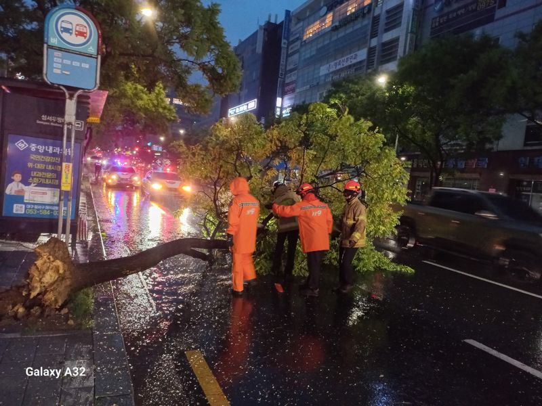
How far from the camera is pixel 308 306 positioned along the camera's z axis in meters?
5.58

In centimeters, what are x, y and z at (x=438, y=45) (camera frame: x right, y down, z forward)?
(752, -706, 1755)

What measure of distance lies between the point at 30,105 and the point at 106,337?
5.10 metres

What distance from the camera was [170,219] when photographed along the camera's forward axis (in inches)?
518

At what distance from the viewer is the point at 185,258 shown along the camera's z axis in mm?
7734

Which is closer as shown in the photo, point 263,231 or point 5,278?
point 5,278

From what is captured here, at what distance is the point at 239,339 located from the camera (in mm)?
4383

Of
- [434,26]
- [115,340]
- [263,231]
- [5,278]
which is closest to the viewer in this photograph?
[115,340]

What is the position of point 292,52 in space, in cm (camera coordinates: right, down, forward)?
(302, -2135, 5541)

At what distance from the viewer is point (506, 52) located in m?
15.3

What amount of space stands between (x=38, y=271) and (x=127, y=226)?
7.06 meters

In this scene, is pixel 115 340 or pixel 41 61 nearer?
pixel 115 340

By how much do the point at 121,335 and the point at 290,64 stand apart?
54875 millimetres

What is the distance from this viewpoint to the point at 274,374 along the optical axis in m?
3.66

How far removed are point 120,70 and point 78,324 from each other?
857 centimetres

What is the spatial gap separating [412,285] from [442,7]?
92.2 ft

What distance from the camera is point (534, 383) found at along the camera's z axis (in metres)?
3.80

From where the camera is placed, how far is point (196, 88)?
37.8ft

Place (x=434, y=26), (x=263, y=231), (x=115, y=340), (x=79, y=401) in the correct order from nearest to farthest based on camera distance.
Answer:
(x=79, y=401), (x=115, y=340), (x=263, y=231), (x=434, y=26)

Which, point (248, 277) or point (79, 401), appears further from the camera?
point (248, 277)

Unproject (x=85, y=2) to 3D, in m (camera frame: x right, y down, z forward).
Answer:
(-4.32, -4.66, 9.09)

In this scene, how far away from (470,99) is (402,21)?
19340mm

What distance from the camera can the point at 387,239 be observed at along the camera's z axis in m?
12.4
